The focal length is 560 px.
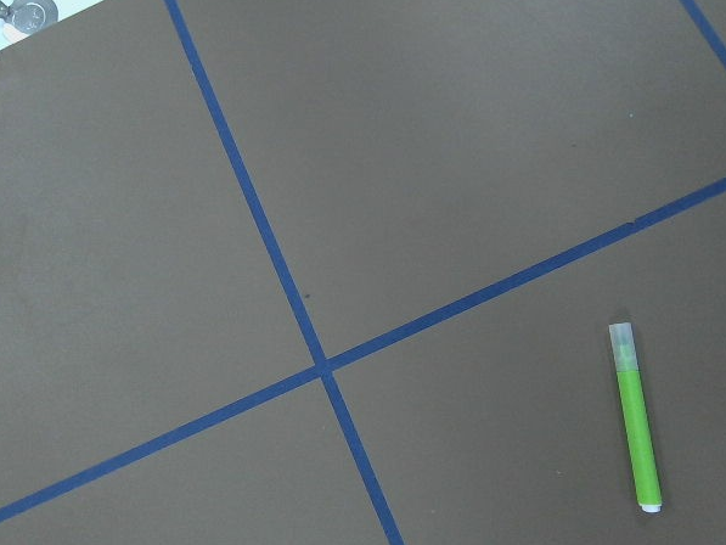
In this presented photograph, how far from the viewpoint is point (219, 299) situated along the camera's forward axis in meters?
0.47

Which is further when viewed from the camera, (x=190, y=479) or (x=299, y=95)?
(x=299, y=95)

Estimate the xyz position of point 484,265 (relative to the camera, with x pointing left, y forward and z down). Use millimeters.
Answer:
(-97, 451, -5)

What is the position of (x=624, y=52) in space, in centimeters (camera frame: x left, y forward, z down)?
(-21.9, 47.2, -18.4)

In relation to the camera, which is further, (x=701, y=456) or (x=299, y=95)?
(x=299, y=95)

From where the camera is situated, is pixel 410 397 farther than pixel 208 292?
No

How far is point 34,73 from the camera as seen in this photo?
1.740 ft

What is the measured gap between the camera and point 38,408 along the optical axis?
0.47 metres

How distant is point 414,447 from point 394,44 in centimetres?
34.0

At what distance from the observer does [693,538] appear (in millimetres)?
398

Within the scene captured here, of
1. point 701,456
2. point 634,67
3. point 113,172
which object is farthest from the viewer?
point 113,172

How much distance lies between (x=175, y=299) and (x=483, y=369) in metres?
0.26

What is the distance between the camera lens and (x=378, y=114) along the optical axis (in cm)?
48.5

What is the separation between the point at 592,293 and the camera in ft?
1.44

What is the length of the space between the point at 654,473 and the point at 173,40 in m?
0.54

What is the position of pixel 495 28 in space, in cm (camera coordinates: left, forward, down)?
(-11.4, 48.9, -21.1)

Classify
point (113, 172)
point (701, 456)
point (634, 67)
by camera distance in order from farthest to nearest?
point (113, 172), point (634, 67), point (701, 456)

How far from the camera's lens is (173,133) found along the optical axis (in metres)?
0.50

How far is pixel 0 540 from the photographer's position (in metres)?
0.45

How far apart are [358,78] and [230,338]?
24.9cm

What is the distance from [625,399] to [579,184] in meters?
0.17

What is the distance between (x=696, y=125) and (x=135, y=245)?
0.47 meters

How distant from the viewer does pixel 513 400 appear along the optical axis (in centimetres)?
42.9
